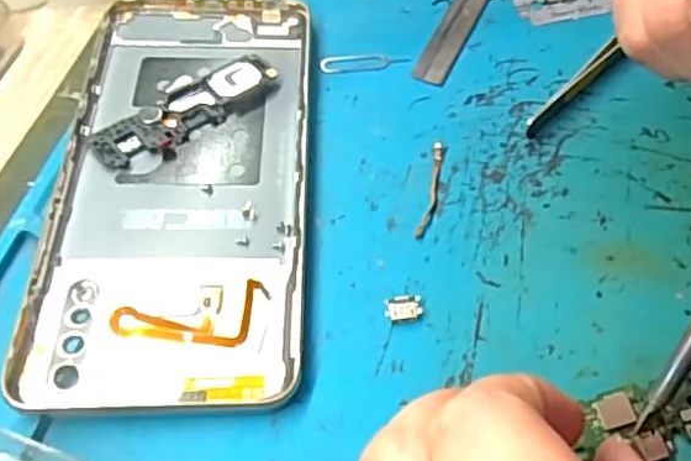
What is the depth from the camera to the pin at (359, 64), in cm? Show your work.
Edge pixels: (319, 67), (408, 59)
Physical size across the view ≈ 3.3 cm
Size in pixels = √((408 - 319)² + (67 - 59)²) = 89 px
Focal length ≈ 700 px
Distance from the camera = focal length · physical size / size in pixels = 700 · 3.3 / 89 = 26.0 cm
